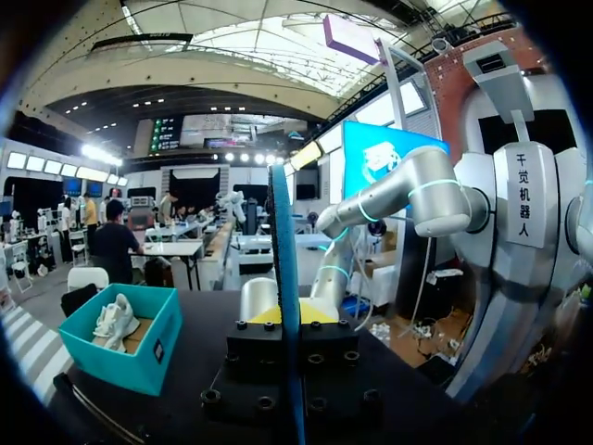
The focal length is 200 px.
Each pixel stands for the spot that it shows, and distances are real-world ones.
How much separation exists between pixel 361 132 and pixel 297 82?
5.050 metres

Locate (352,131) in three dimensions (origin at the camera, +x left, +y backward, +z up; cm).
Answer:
(-42.6, -127.0, 70.4)

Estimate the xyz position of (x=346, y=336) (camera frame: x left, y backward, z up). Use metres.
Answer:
(-0.022, -0.071, -0.045)

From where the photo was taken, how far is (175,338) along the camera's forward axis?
46.3 centimetres

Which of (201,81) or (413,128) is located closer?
(413,128)

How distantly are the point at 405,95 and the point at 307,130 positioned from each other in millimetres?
4151

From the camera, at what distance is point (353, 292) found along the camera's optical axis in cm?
221.9

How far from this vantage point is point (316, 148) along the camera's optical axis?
508.8 centimetres

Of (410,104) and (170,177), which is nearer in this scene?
(410,104)

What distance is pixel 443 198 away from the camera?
0.284m

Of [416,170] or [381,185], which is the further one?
[381,185]

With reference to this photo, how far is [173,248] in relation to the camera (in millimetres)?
1816

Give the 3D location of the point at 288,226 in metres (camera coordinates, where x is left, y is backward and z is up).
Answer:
(0.002, -0.082, 0.000)

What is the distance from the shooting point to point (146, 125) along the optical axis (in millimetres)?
4368

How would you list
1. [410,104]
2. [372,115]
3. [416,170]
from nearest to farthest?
[416,170]
[410,104]
[372,115]

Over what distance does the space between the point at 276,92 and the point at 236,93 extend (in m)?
1.191

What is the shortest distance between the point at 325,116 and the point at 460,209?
6.228 m

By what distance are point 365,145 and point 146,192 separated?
6.220 metres

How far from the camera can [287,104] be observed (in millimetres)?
5070

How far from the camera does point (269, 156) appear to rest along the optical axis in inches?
228.97

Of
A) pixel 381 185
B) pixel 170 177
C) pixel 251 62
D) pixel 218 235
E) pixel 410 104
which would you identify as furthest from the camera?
pixel 170 177

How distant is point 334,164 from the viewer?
15.858 ft

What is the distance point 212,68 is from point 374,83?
14.319 feet
